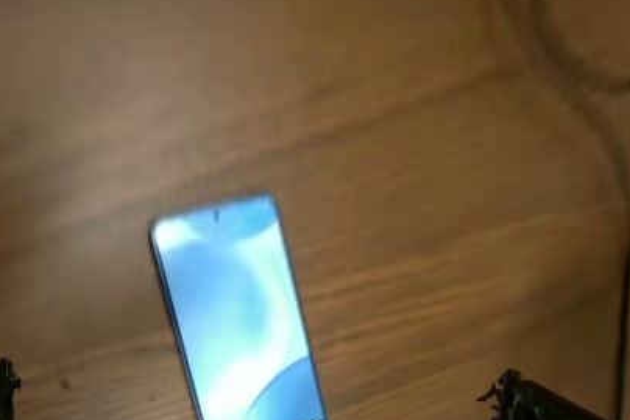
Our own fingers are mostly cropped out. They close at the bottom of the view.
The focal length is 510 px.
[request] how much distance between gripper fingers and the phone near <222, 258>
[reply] 19.4 cm.
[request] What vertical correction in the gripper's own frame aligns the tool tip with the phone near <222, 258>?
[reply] 7.3 cm down.
